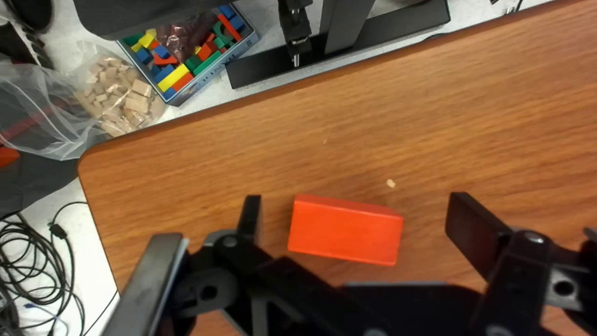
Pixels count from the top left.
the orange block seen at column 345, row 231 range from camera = 19 cm
